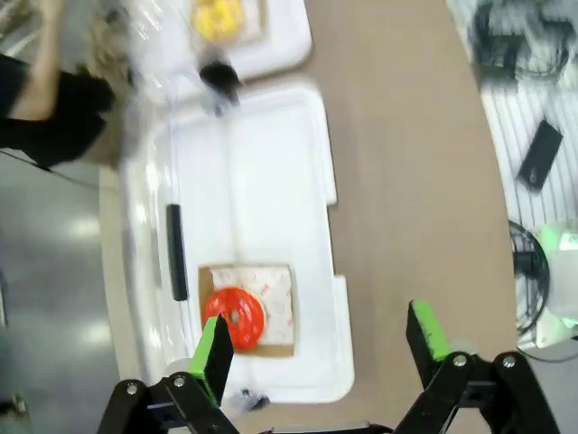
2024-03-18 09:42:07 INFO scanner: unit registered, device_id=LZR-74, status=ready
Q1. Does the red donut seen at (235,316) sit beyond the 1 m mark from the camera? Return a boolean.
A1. false

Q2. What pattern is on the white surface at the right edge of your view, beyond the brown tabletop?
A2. Thin parallel lines

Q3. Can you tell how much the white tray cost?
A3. No, I can't tell the tray's price from the photo.

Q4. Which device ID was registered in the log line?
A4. LZR-74

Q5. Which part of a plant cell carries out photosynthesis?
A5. The chloroplast

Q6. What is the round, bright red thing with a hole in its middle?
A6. It looks like a red donut, possibly a toy one.

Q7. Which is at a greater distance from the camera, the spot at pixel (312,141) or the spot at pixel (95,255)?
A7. spot at pixel (95,255)

